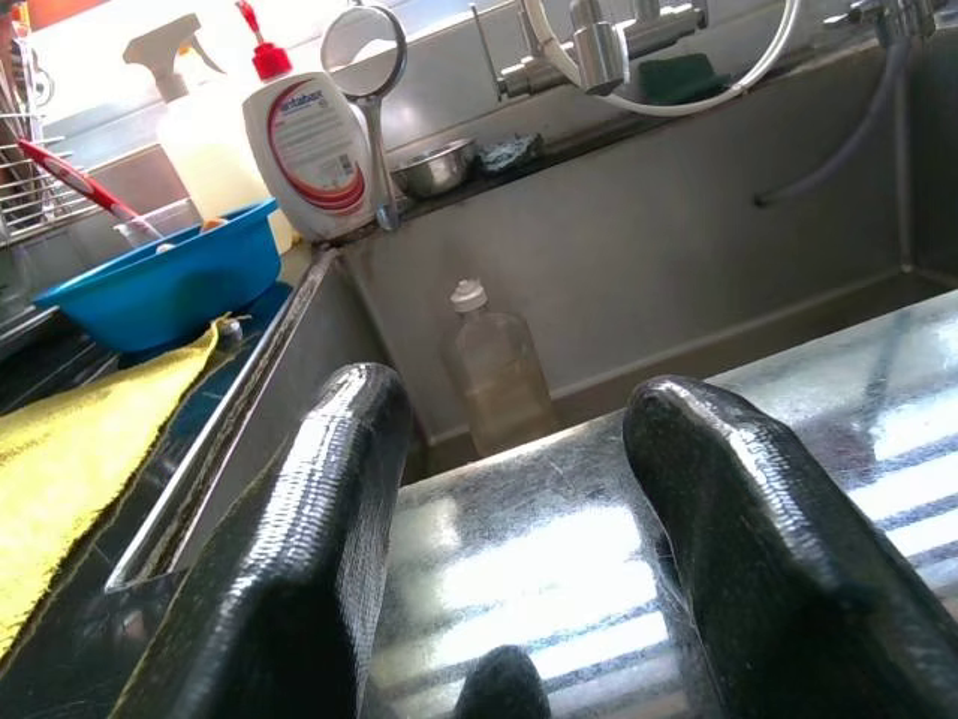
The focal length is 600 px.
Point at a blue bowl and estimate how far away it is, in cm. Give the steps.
Location: (144, 300)
Edges: (81, 325), (274, 248)
Span in the image = √((274 − 81)² + (325 − 248)²) = 208 px
True span ≈ 13.3 cm
Distance from the camera = focal length × true span ÷ span in the image = 600 × 13.3 ÷ 208 = 38.4 cm
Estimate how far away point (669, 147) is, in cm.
55.2
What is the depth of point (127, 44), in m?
0.511
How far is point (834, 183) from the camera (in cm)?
58.1
